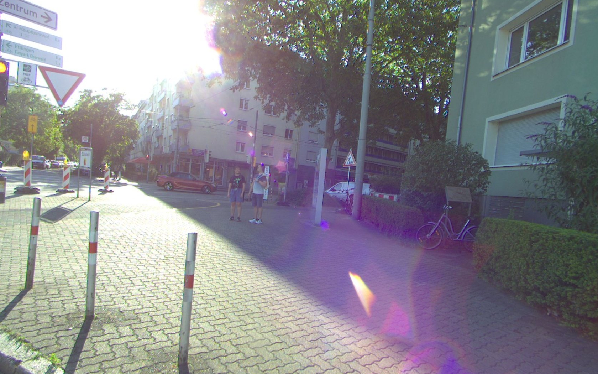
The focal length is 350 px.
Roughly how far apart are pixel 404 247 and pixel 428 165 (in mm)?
2317

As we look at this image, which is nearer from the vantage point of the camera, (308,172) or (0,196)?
(0,196)

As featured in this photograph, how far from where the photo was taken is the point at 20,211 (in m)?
8.77

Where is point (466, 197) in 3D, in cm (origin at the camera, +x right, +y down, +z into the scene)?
(424, 26, 909)

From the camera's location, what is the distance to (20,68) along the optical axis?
666 centimetres

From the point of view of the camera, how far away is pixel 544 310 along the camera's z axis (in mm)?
4694

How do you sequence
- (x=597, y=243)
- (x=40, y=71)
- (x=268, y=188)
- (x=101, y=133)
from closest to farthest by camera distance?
(x=597, y=243)
(x=40, y=71)
(x=268, y=188)
(x=101, y=133)

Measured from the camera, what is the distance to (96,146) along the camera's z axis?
42279 millimetres

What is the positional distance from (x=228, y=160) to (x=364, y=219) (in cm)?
3434

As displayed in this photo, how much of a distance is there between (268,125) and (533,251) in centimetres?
4506

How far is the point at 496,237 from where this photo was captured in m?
5.50

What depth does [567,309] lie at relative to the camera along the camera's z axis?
417 cm

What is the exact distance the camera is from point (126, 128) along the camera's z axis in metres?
40.3

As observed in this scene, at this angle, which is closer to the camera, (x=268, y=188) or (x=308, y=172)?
(x=268, y=188)

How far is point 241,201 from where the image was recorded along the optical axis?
10.6 m

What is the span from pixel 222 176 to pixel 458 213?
37.2m

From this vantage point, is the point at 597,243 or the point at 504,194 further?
the point at 504,194

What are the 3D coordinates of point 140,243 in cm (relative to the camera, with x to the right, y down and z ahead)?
(-302, 102, 653)

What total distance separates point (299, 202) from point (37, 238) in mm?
17216

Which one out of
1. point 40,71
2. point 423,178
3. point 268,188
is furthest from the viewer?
point 268,188

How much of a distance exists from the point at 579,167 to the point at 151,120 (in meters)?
69.8

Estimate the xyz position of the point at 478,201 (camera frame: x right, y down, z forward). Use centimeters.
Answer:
(487, 37, 974)

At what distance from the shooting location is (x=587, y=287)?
12.5 ft
